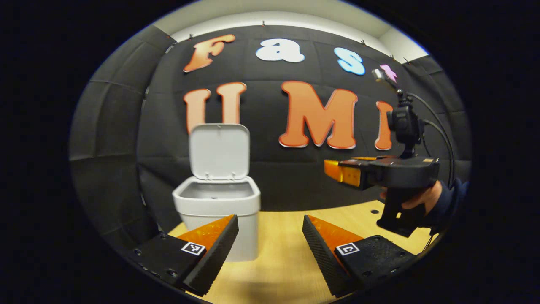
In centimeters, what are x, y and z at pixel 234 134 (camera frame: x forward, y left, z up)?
(45.5, 12.3, 7.8)

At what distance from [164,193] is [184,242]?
30.89 inches

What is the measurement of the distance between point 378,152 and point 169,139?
1.153 m

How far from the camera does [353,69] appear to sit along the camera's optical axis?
0.502 metres

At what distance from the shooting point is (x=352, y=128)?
55.2 centimetres

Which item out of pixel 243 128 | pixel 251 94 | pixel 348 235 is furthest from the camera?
pixel 251 94

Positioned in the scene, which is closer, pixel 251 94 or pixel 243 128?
pixel 243 128

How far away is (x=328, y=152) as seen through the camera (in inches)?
23.12

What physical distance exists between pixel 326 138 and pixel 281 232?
1.668 feet

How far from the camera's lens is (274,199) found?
625 millimetres

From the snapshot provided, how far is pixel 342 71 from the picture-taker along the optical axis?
0.512m

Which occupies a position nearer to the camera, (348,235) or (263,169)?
(348,235)

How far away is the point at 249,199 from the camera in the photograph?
0.971 feet

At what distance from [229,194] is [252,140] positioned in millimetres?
274

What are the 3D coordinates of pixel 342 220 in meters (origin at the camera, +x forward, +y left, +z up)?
(0.504, -0.349, -0.361)

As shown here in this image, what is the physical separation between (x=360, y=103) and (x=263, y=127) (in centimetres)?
52.8

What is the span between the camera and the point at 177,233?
407 mm

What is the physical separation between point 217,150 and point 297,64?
58.4 centimetres

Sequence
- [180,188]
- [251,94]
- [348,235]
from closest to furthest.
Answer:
[348,235]
[180,188]
[251,94]

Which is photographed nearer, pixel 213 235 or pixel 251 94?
pixel 213 235

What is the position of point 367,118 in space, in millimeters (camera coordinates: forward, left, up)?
(545, -510, 214)

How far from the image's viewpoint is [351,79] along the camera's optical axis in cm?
51.9

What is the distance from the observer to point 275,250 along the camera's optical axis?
37.8 cm
